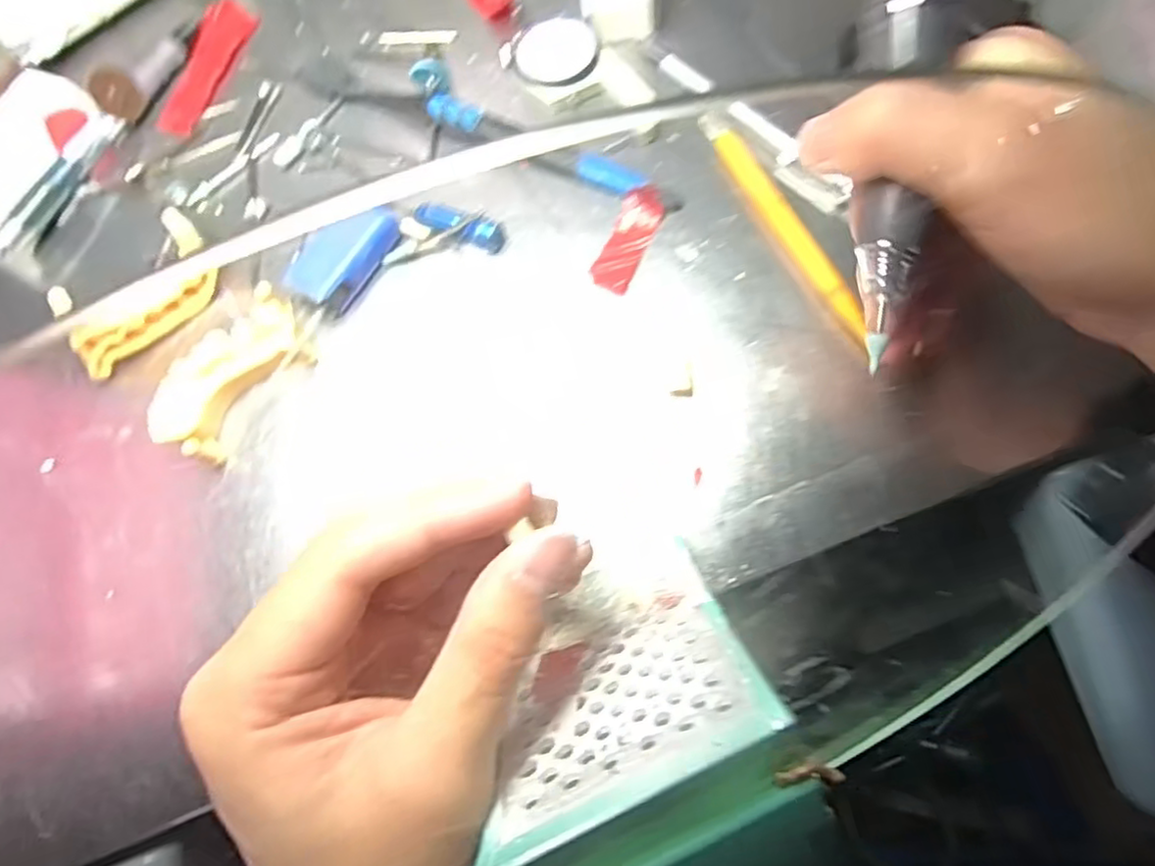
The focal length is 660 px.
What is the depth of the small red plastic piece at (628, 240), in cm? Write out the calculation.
Edge pixels: (653, 187), (605, 290)
Actual span ≈ 4.6 cm
Apparent span = √((653 − 605)² + (290 − 187)²) = 114 px
Distance from the camera = focal length × actual span ÷ apparent span = 660 × 4.6 ÷ 114 = 26.6 cm
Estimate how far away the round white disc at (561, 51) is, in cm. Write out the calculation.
Edge pixels: (511, 50), (600, 50)
Actual span ≈ 4.0 cm
Apparent span = 600 − 511 = 89 px
Distance from the camera = focal length × actual span ÷ apparent span = 660 × 4.0 ÷ 89 = 29.7 cm
